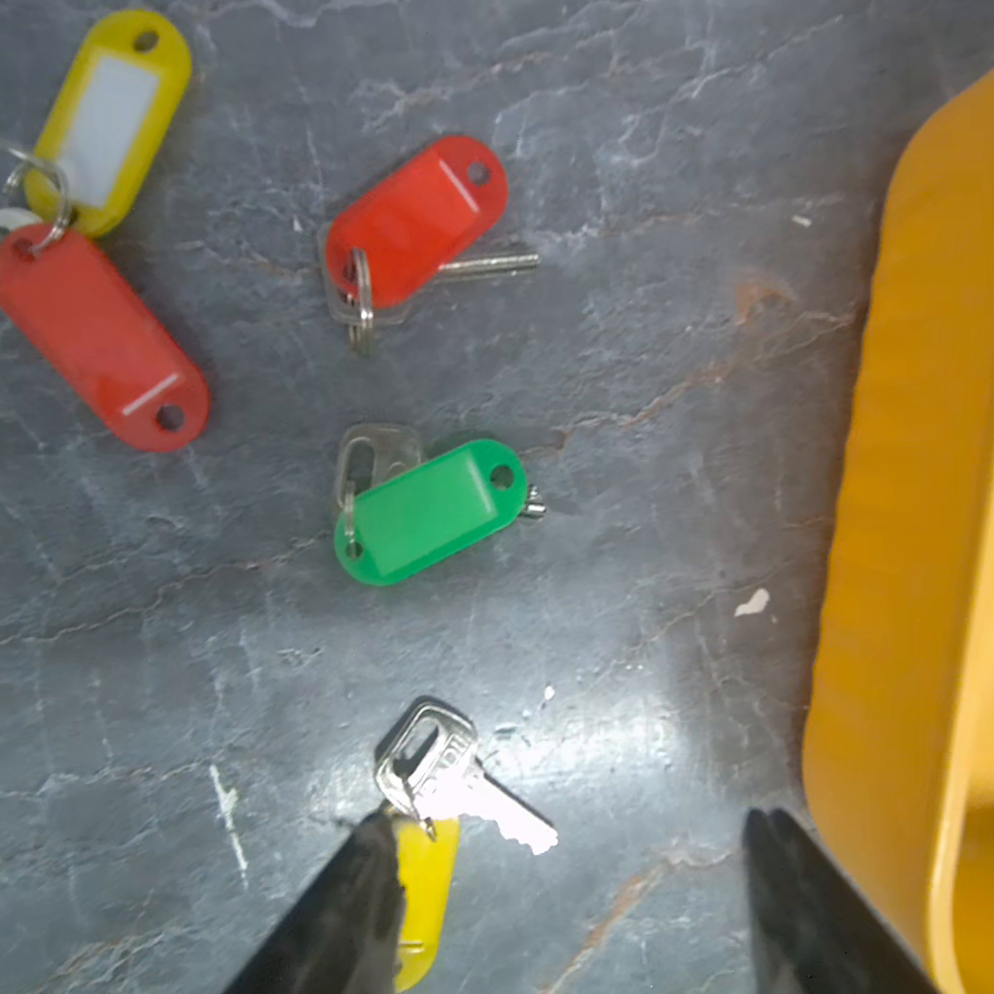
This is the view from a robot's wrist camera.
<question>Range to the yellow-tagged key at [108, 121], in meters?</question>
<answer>0.136 m</answer>
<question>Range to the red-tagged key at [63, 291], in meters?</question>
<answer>0.133 m</answer>
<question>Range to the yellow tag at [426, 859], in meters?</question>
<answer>0.167 m</answer>
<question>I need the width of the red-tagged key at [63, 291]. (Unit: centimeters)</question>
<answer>2.2 cm</answer>
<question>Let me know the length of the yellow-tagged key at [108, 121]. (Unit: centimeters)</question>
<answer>4.2 cm</answer>
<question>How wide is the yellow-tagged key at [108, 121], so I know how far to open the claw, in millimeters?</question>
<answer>22 mm</answer>
